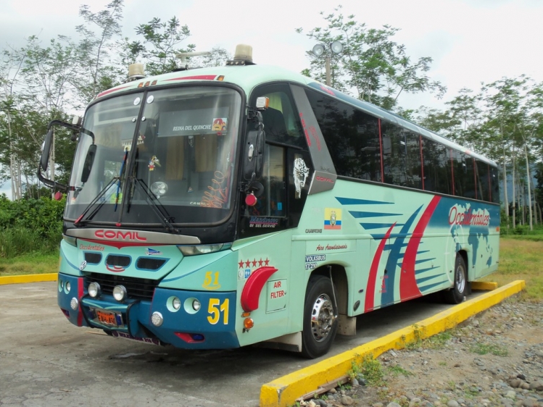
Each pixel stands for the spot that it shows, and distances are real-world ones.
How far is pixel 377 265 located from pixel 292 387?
136 inches

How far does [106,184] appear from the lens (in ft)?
18.0

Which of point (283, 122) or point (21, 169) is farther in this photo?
point (21, 169)

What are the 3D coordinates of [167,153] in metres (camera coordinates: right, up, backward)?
(-1.00, 0.49, -5.19)

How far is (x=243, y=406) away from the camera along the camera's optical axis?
15.3 ft

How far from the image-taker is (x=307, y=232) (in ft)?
19.5

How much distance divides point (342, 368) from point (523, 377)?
1.90 metres

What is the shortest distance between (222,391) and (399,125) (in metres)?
5.55

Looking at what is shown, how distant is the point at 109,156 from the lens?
5.60 m

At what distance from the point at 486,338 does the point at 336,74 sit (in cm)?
1738

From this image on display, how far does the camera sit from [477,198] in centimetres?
1232

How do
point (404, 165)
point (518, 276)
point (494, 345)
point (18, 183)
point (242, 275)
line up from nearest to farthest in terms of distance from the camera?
point (242, 275), point (494, 345), point (404, 165), point (518, 276), point (18, 183)

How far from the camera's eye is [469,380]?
5271mm

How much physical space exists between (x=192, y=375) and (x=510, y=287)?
7763 mm

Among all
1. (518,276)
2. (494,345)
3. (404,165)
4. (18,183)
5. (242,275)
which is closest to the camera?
(242,275)

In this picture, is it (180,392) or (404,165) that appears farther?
(404,165)

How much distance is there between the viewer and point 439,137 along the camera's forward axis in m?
10.9

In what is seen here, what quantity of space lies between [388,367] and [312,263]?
4.44 feet

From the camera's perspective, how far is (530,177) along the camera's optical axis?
46.5 meters

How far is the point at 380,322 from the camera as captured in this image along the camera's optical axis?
9056 millimetres

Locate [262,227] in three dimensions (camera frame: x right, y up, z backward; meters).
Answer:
(-0.09, -0.23, -5.25)

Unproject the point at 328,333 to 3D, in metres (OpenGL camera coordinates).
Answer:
(0.67, -1.55, -6.41)

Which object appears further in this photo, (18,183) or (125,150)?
(18,183)
